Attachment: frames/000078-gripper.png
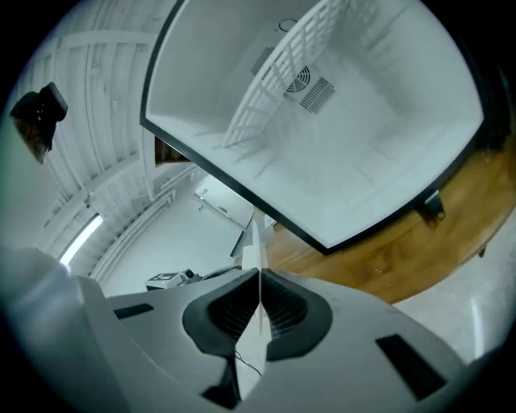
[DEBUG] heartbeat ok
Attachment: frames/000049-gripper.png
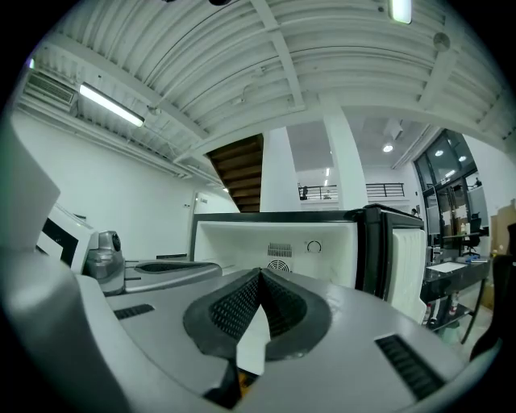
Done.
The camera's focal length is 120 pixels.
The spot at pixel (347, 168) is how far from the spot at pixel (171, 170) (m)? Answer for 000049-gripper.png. The distance is about 4.25 m.
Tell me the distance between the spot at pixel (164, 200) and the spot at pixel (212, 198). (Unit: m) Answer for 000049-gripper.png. I get 1.88 m.
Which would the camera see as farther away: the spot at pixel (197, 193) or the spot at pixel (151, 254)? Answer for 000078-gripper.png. The spot at pixel (197, 193) lies farther out.
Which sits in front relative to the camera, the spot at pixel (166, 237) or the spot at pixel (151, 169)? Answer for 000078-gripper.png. The spot at pixel (151, 169) is nearer the lens.
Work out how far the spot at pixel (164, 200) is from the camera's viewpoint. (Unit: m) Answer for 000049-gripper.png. Roughly 3.10 m from the viewpoint.
